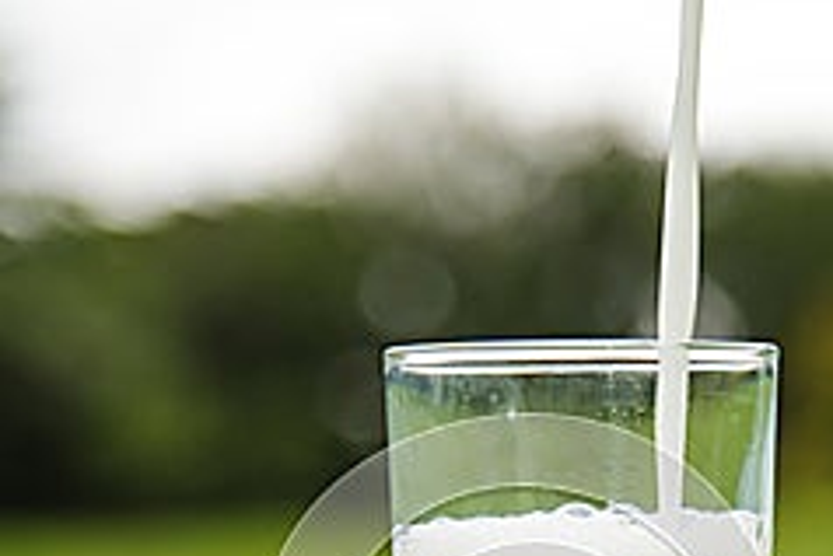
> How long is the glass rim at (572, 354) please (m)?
0.072 meters
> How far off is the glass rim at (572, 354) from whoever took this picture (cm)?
66.5 centimeters
